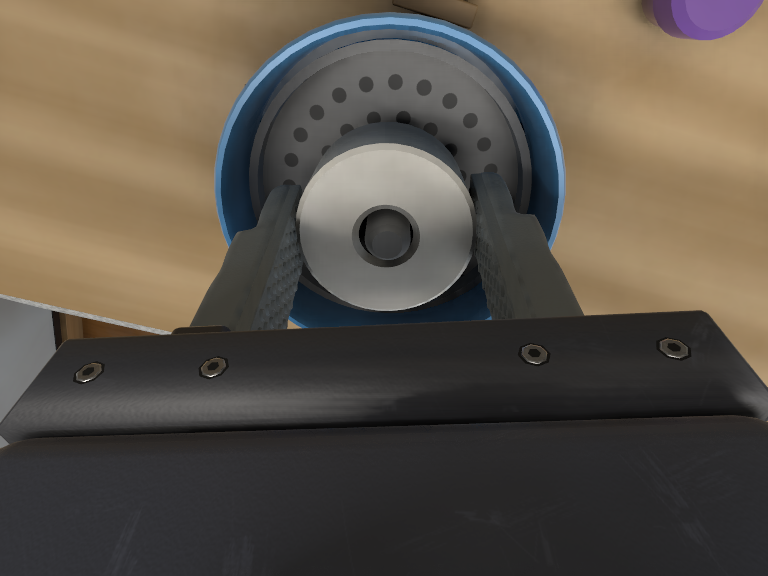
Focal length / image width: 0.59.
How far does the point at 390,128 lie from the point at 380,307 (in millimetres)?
58

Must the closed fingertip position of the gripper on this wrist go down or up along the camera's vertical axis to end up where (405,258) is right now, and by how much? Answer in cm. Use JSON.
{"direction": "down", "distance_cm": 2.0}

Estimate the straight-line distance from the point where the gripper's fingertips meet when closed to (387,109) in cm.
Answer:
3.6

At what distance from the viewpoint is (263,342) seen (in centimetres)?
7.8

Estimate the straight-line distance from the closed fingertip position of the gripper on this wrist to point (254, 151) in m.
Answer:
0.052

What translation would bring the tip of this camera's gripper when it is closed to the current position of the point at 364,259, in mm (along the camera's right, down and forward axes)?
(-7, 20, -14)

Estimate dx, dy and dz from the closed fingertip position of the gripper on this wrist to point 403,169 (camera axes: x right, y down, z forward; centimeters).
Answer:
(0.5, -0.5, -2.9)

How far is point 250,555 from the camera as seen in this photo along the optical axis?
51mm

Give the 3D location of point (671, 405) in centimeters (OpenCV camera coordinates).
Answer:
(3.9, 1.6, 6.2)

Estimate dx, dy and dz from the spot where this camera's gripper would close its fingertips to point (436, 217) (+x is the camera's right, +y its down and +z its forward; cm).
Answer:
(1.5, 0.8, -2.2)

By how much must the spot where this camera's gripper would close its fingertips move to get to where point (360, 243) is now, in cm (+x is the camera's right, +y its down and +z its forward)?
(-0.8, 1.5, -1.5)

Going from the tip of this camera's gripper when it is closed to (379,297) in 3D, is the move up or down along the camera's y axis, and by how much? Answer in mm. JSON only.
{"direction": "down", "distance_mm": 32}

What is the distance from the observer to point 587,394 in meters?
0.065

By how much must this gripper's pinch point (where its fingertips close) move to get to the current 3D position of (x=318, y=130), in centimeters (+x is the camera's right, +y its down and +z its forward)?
(-2.5, -2.9, 1.0)

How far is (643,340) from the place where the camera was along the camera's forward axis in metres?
0.072

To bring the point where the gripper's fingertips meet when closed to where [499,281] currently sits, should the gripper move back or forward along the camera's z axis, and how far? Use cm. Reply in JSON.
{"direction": "back", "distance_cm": 4.9}

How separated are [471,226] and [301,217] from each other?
51 millimetres

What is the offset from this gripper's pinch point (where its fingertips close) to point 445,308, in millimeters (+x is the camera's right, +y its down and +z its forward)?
(25, 37, 33)

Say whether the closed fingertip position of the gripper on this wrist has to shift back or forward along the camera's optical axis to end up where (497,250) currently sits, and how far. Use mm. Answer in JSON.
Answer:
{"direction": "back", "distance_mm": 44}

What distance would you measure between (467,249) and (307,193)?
5.1cm
